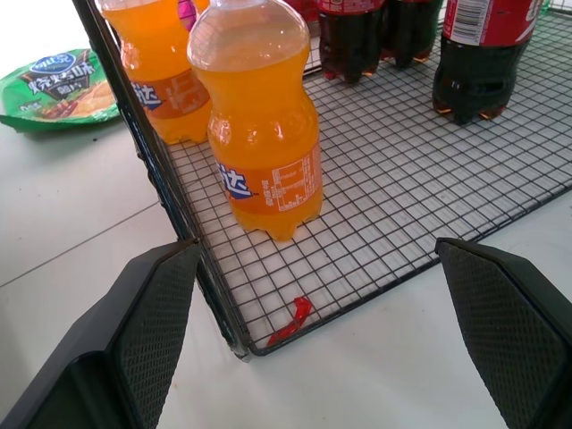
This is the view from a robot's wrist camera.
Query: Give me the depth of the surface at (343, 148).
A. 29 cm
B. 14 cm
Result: A.
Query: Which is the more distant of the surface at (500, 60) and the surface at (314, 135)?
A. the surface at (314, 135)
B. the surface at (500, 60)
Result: B.
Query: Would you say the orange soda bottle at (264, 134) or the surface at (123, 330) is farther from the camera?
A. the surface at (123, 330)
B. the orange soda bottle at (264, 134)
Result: B.
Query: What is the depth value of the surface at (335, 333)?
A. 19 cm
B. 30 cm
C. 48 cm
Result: A.
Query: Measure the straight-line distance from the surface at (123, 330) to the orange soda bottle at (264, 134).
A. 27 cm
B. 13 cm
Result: B.
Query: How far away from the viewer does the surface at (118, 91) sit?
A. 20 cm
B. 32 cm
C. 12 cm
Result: C.
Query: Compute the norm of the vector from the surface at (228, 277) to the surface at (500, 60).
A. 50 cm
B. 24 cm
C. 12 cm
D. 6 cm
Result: B.
